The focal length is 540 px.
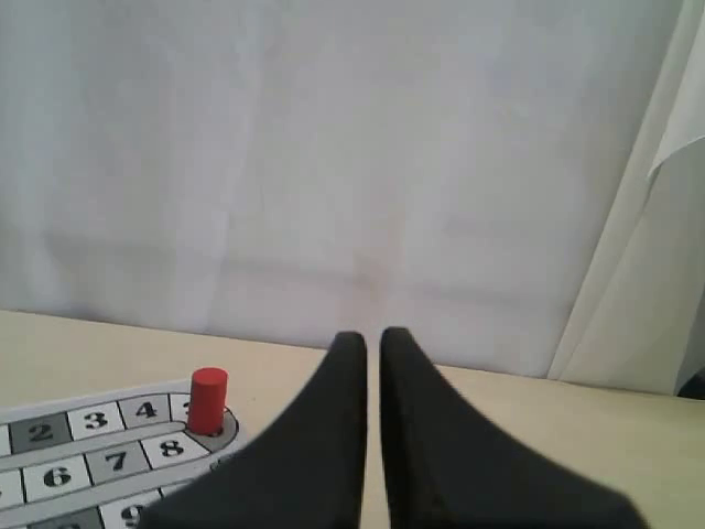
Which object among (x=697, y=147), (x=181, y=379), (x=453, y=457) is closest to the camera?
(x=453, y=457)

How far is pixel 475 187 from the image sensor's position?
0.691 meters

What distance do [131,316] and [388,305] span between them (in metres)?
0.345

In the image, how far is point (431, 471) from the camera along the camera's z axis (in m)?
0.063

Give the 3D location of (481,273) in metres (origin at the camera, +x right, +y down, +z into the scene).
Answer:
(0.174, 0.042, 0.724)

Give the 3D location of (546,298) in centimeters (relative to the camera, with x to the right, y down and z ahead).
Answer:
(26.3, 7.5, 73.4)

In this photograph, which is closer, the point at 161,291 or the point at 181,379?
the point at 181,379

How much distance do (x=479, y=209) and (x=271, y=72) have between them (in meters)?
0.310

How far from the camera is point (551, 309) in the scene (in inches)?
29.09

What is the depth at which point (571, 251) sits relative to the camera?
2.351 ft

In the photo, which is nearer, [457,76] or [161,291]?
[457,76]

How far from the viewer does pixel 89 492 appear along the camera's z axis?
1.417 feet

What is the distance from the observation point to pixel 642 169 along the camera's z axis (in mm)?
676

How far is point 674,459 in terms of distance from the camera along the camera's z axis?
24.21 inches

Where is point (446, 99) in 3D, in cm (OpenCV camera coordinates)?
(11.6, -17.3, 66.1)

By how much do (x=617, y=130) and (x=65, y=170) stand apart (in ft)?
2.242

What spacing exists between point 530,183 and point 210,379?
0.449 metres

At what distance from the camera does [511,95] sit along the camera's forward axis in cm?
66.2

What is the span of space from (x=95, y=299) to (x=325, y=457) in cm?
74.1

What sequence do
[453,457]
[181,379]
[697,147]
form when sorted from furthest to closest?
[697,147] > [181,379] > [453,457]

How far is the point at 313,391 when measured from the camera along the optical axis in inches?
3.49

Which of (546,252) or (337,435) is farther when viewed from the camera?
(546,252)

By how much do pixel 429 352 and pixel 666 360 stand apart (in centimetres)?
32.6
